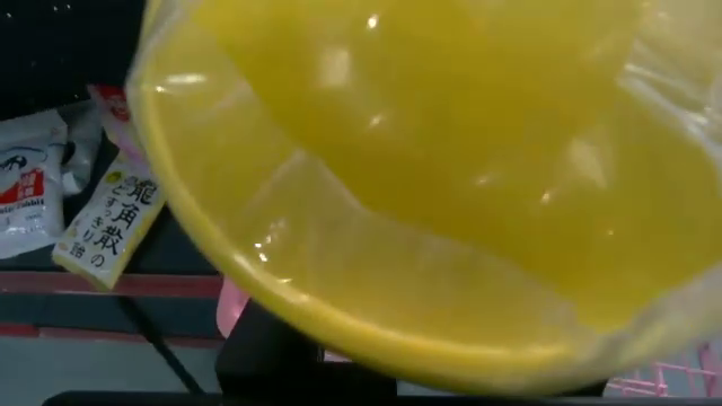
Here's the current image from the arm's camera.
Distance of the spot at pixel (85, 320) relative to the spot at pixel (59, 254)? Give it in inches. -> The spot at pixel (85, 320) lies at a distance from the spot at pixel (59, 254) of about 21.8 inches.
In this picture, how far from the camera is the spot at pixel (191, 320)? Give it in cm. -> Measured from the camera, the spot at pixel (191, 320) is 86.9 centimetres away.
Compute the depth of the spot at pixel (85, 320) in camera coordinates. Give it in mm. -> The depth of the spot at pixel (85, 320) is 926 millimetres.
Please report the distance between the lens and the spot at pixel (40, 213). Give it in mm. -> Measured from the camera, the spot at pixel (40, 213) is 529 millimetres away.
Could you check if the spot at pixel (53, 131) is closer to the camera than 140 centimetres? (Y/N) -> Y
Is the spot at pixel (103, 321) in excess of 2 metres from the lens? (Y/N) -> N
